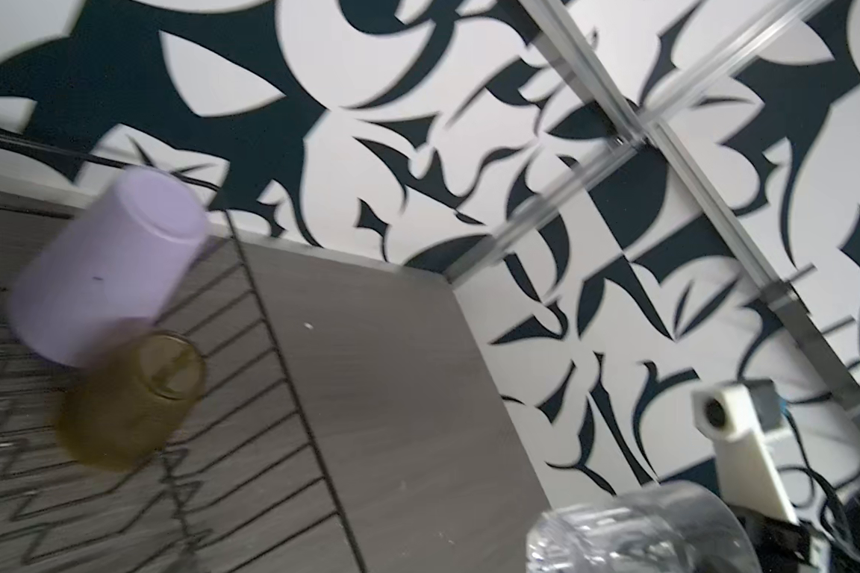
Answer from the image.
- Which edge of the photo, left or right, is the lilac tumbler farther from?
= right
- Is a leftward sweep from the image centre the one that risks meeting the lilac tumbler?
= yes
